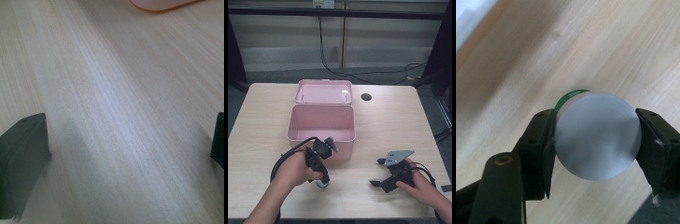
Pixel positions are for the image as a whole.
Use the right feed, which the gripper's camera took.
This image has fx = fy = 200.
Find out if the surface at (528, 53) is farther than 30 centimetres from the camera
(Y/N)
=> N
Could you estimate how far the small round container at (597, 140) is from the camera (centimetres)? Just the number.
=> 9.0
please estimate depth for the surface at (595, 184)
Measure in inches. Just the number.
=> 6.9
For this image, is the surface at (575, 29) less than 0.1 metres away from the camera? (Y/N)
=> N
